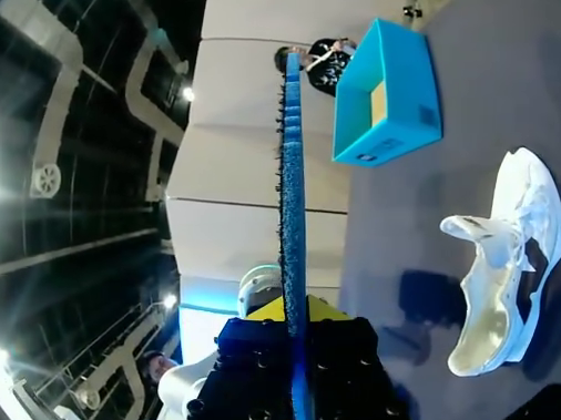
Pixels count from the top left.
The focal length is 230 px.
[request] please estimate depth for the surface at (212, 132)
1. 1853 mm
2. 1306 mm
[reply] 1. 1853 mm
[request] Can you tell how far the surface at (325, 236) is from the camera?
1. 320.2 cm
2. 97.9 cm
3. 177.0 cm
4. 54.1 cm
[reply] 3. 177.0 cm
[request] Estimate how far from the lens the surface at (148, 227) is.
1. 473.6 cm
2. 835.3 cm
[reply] 1. 473.6 cm
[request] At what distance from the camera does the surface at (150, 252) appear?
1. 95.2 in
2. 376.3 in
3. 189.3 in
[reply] 3. 189.3 in
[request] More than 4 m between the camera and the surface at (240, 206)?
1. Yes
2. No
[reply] 2. No
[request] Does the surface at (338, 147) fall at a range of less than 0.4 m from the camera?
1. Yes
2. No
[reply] 2. No
